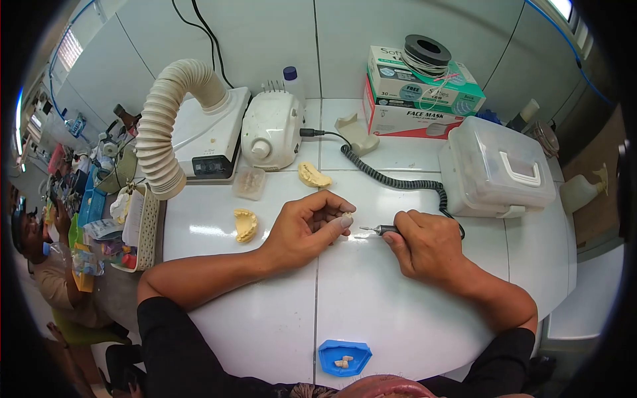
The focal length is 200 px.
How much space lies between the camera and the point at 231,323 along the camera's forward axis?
0.869ft

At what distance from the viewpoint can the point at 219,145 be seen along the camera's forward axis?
32.4 centimetres

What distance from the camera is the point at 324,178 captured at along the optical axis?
0.343 metres

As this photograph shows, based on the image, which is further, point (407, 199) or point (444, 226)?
point (407, 199)

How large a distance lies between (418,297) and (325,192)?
223mm

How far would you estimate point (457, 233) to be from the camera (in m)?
0.247

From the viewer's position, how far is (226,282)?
252mm

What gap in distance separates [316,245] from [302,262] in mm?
30

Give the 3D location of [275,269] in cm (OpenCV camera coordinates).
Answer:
(-6.1, 10.3, 25.6)

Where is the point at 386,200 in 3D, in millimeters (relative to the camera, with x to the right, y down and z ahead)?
(114, 14, 346)

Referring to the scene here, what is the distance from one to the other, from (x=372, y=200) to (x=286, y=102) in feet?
0.766

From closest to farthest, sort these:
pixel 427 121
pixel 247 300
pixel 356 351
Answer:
pixel 356 351 → pixel 247 300 → pixel 427 121

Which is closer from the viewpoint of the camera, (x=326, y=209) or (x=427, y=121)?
(x=326, y=209)

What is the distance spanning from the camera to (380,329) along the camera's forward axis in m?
0.258

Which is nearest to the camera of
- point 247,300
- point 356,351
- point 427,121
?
point 356,351

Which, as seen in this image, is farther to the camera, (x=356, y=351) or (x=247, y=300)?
(x=247, y=300)

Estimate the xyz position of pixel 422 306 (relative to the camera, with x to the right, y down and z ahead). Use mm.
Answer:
(163, 182, 259)

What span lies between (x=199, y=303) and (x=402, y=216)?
0.350m

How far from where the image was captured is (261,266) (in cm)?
25.4

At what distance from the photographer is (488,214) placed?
27.2cm

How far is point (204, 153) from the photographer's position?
12.59 inches

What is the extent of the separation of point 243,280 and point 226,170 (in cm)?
18.7

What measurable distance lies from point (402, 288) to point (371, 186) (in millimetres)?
181
